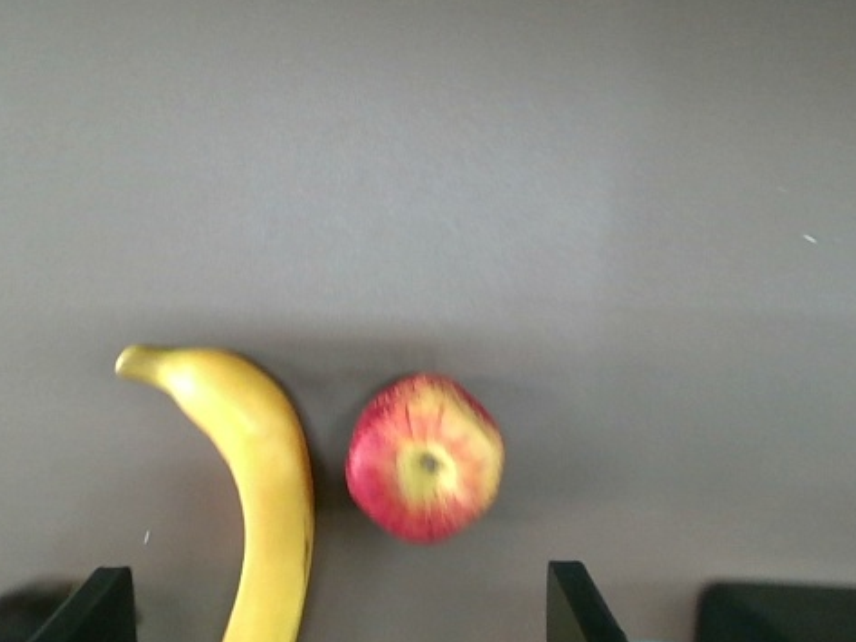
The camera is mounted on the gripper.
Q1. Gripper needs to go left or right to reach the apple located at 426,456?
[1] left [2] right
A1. [2] right

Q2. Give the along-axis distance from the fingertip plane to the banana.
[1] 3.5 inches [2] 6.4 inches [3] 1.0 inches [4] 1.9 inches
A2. [2] 6.4 inches

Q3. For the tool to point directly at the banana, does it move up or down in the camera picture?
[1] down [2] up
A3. [2] up

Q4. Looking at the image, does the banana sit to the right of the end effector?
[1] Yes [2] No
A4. [2] No

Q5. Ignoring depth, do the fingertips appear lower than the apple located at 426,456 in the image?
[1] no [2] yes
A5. [2] yes

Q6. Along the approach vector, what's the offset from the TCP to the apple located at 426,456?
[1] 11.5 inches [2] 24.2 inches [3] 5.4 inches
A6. [3] 5.4 inches

